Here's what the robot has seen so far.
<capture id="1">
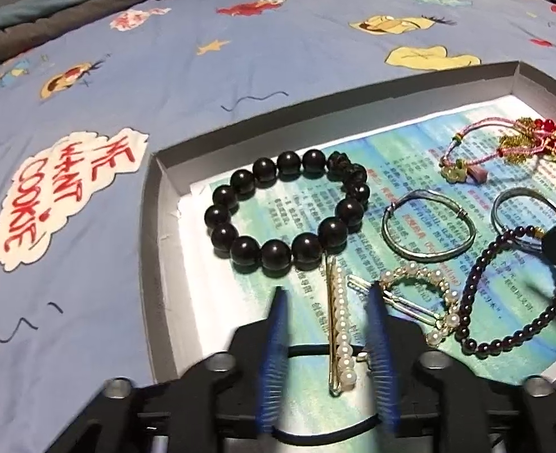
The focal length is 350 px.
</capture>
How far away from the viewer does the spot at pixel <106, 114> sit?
31.3 centimeters

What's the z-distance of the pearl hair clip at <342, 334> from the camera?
13.3 centimeters

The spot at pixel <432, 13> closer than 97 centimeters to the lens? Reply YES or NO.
YES

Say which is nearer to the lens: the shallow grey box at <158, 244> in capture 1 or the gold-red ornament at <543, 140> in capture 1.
the shallow grey box

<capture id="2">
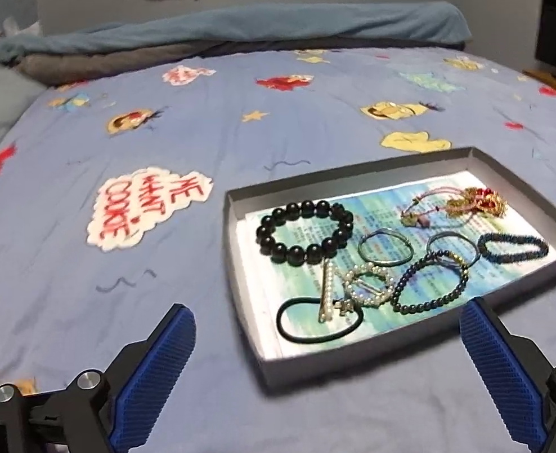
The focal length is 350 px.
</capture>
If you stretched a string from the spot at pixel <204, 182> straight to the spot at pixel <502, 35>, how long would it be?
215.7 centimeters

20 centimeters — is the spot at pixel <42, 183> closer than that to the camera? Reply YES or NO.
NO

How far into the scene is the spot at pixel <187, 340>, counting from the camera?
11.1 centimeters

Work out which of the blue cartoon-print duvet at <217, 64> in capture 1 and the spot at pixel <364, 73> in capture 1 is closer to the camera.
the spot at pixel <364, 73> in capture 1

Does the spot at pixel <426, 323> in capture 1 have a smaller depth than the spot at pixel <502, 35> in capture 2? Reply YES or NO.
YES

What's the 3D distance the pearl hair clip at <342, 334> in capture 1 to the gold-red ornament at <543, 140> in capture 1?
19.8 centimeters

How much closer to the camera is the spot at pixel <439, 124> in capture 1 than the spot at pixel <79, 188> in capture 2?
19.8 centimeters

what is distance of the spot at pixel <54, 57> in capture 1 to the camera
54.8 centimeters

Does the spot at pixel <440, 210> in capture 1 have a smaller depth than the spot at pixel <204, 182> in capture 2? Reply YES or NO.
YES

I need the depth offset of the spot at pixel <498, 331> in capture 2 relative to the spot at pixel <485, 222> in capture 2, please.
-22.2 centimeters

